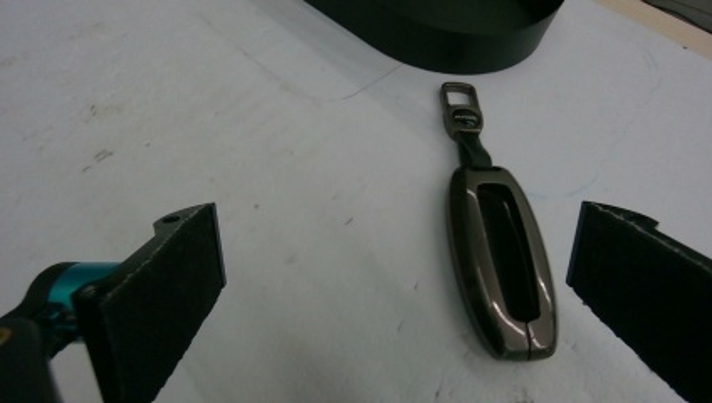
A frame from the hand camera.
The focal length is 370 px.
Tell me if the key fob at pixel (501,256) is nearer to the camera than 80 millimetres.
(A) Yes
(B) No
(B) No

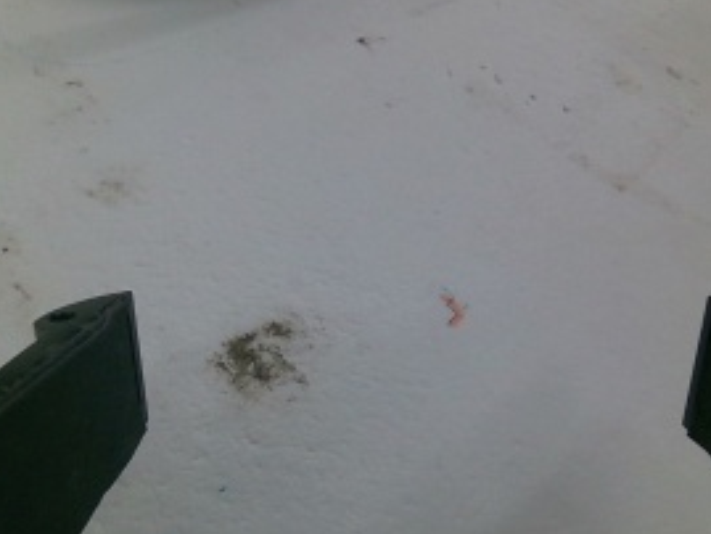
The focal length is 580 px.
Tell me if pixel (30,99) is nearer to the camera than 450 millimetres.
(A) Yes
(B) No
(A) Yes

